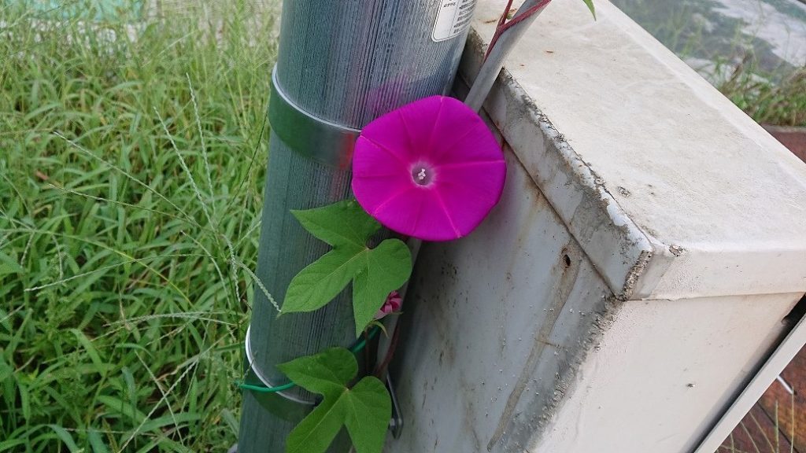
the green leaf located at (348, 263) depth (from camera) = 50.4cm
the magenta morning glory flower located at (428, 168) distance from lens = 49.1cm
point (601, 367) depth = 43.3cm
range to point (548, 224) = 44.9cm
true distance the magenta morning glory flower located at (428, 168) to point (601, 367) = 13.1cm
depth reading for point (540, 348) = 45.7cm
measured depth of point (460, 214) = 47.7cm
